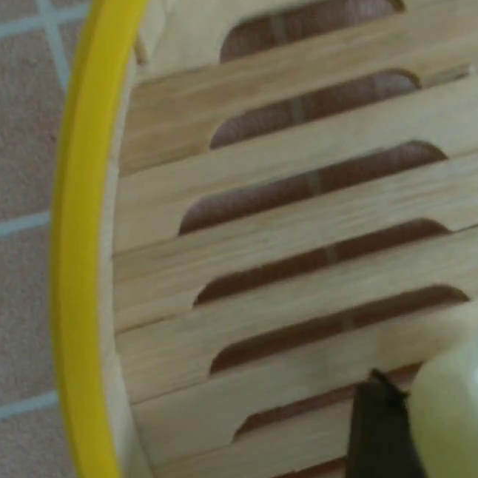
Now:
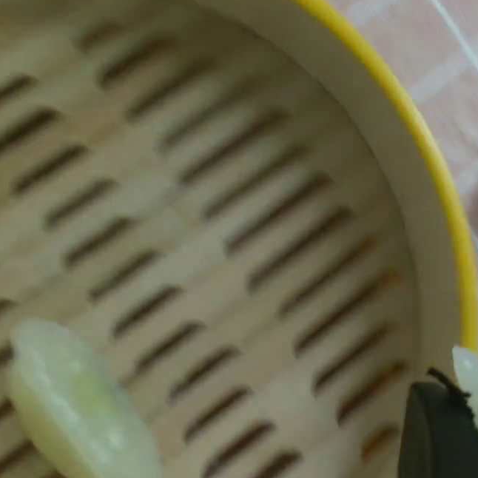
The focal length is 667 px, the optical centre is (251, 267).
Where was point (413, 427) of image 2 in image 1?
on the gripper
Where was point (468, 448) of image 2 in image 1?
on the gripper
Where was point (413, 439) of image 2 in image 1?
on the gripper
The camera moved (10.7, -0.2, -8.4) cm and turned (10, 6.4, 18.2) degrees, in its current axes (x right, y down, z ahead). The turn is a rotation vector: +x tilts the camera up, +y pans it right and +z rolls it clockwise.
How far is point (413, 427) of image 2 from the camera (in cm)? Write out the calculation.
Match in image 1: it moves with the camera, so can't triangulate
Depth by eye ≈ 11.0 cm
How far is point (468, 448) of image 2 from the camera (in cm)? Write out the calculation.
Match in image 1: it moves with the camera, so can't triangulate
Depth by eye ≈ 9.4 cm
